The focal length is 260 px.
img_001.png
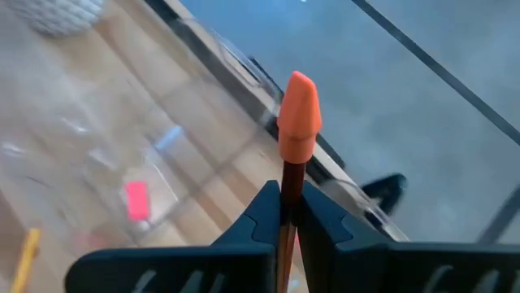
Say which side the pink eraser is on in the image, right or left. left
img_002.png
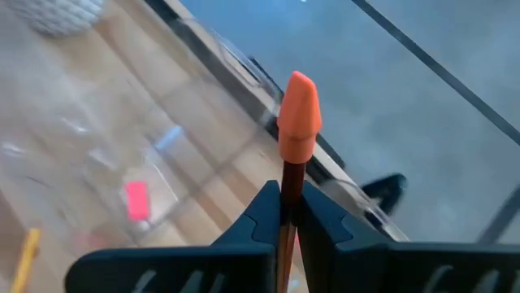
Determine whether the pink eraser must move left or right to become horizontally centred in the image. right
